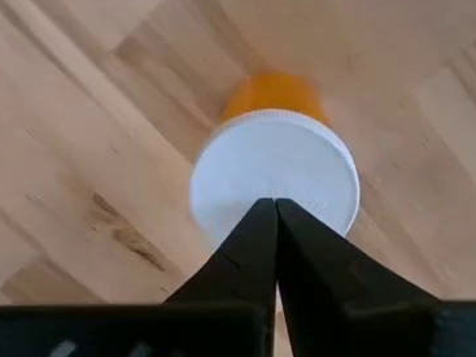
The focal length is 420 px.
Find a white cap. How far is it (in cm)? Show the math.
Pixel: (275, 156)
Endpoints: (190, 182), (355, 168)
Size in pixels = √((355 − 190)² + (182 − 168)²) = 166 px
True size ≈ 4.5 cm
Depth = focal length × true size / size in pixels = 420 × 4.5 / 166 = 11.4 cm
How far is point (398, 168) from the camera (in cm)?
17.6
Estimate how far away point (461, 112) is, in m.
0.165
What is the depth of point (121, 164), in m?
0.185
